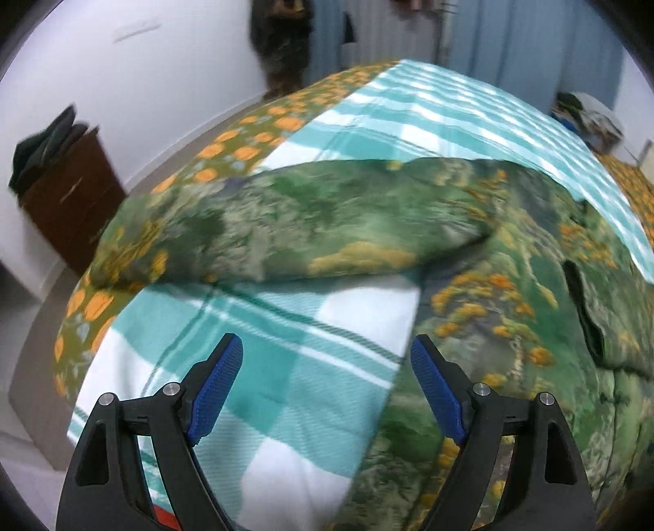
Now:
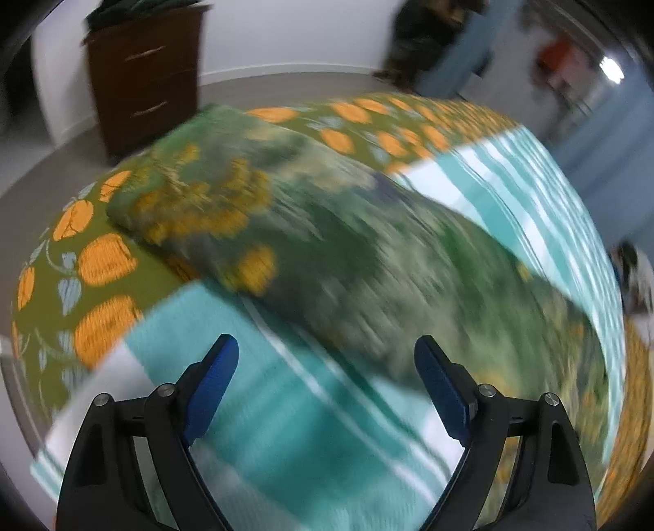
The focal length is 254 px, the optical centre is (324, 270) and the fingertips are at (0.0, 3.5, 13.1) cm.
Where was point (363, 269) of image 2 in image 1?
[214, 233]
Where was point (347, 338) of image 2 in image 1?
[217, 273]
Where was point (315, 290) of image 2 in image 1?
[191, 255]
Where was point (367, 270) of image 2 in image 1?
[217, 232]
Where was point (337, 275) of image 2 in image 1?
[200, 243]
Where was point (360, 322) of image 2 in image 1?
[223, 262]
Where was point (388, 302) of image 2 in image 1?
[236, 240]
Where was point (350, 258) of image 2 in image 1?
[206, 231]
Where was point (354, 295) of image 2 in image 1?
[213, 250]
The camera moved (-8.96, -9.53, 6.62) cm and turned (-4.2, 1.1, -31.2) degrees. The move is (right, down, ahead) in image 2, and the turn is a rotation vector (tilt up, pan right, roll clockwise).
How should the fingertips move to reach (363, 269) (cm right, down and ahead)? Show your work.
Match in image 1: (214, 233)
Lens distortion: too large to triangulate
Depth by eye ≈ 14.2 cm
Right of the camera = (x − centre x) × depth ÷ focal length = (363 − 324) × 14.2 ÷ 254 = 2.2 cm
Down from the camera = (y − centre y) × depth ÷ focal length = (269 − 270) × 14.2 ÷ 254 = -0.1 cm
From the fingertips = (right, down, depth) − fingertips = (2.2, -0.1, 14.2) − (0.0, 3.5, 13.1) = (2.2, -3.6, 1.1) cm
Between the fingers? no
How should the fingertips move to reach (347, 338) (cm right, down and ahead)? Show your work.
Match in image 1: (217, 273)
Lens distortion: small
Without the rotation = (217, 273) rotated by (4.2, -1.1, 31.2) degrees = (230, 197)
Shift in y = 197 − 338 = -141 px
Pixels from centre = 197 − 270 = -73 px
Depth = (focal length × move down − pixels from centre × move ahead) ÷ shift = (254 × (-9.53) − (-73) × 6.62) ÷ (-141) = (-2420.62 − (-483.26)) ÷ (-141) = -1937.36 ÷ (-141) = 13.7 cm
Right of the camera = (x − centre x) × depth ÷ focal length = (347 − 324) × 13.7 ÷ 254 = 1.2 cm
Down from the camera = (y − centre y) × depth ÷ focal length = (338 − 270) × 13.7 ÷ 254 = 3.7 cm
From the fingertips = (right, down, depth) − fingertips = (1.2, 3.7, 13.7) − (0.0, 3.5, 13.1) = (1.2, 0.2, 0.6) cm
Between the fingers? maybe
